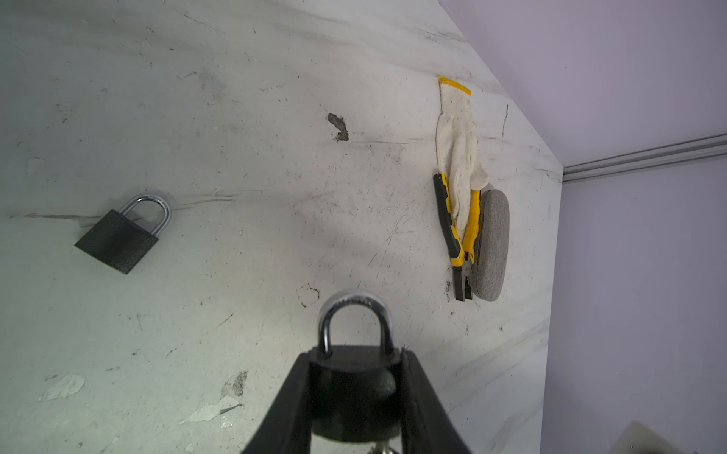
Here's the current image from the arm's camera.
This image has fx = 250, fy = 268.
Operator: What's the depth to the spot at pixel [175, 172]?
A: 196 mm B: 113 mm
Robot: A
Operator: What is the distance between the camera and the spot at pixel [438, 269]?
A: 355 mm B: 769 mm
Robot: A
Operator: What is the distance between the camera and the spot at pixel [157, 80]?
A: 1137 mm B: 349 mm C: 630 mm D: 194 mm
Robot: D
